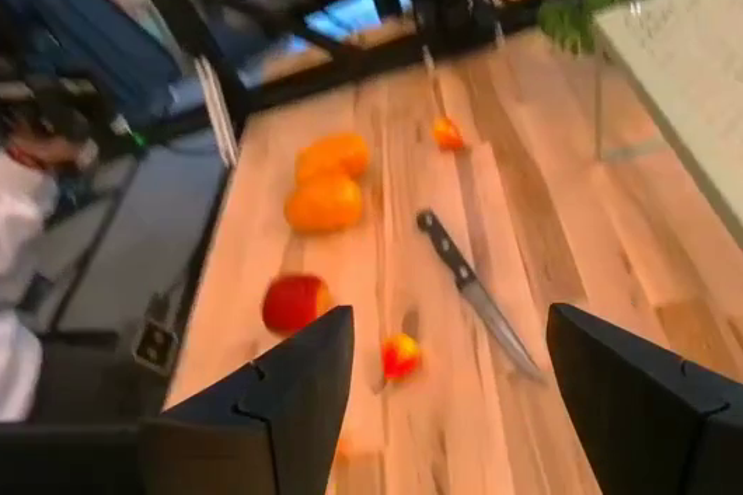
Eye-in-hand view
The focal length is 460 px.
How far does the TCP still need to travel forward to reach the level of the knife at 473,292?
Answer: Close to 26.9 centimeters.
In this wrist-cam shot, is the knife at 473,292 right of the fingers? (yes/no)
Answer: Yes
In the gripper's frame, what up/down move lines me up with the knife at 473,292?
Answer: Go 12.7 centimeters down.
